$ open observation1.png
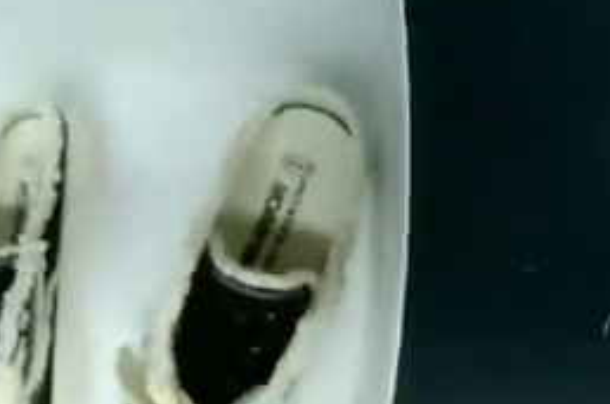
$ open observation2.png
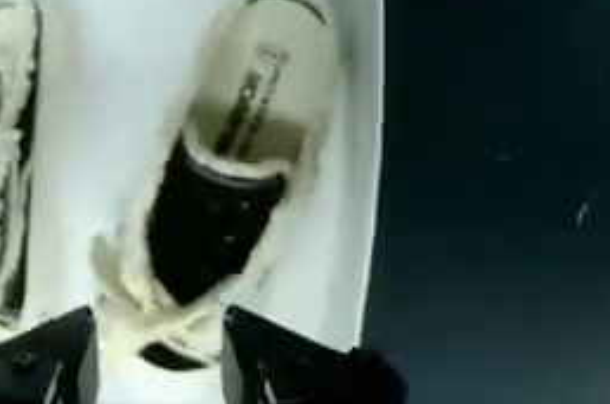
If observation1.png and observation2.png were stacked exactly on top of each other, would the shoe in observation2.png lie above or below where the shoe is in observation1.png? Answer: Above.
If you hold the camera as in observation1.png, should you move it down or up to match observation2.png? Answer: Down.
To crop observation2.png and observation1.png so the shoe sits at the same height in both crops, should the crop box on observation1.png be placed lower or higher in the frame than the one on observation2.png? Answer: Lower.
